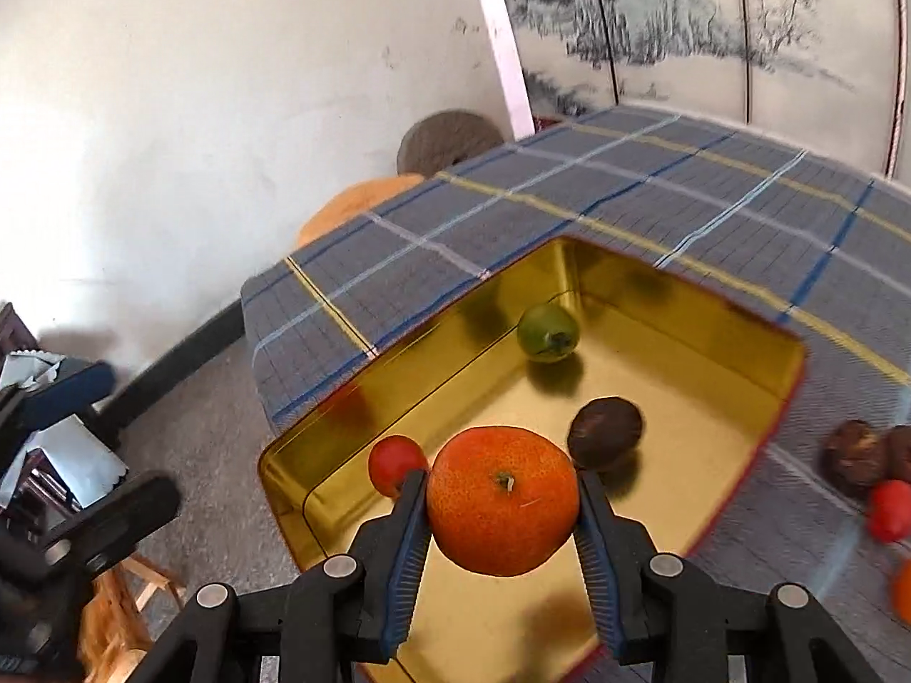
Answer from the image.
1. Distance, the green tomato at (549, 332) to the gold tin at (719, 353)?
9.9 cm
2. Distance, the dark brown fruit at (606, 430) to the mandarin at (503, 501)?
11.2 cm
3. How far is the gold tin from where the picture was taken?
22.8 cm
4. Which of the desk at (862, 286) and the dark brown fruit is the camera farther from?
The desk
5. To pick up the green tomato, how wide is it across?
3.5 cm
6. I'd like to know the width of the mandarin.
3.5 cm
7. Which is at a greater distance from the camera, the green tomato or the mandarin?
The green tomato
